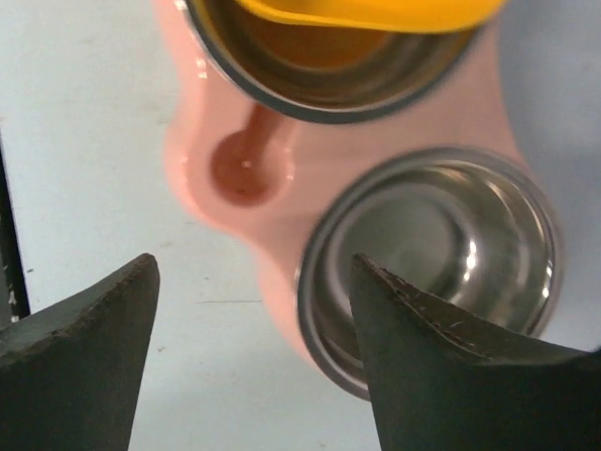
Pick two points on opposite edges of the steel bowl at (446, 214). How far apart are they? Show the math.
Real size: about 13.0 cm
Edges: (297, 309), (554, 214)
Apparent size = sqrt((554 - 297)^2 + (309 - 214)^2) = 274 px
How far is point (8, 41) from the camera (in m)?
0.21
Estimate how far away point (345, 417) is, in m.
0.28
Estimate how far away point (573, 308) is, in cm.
27.9
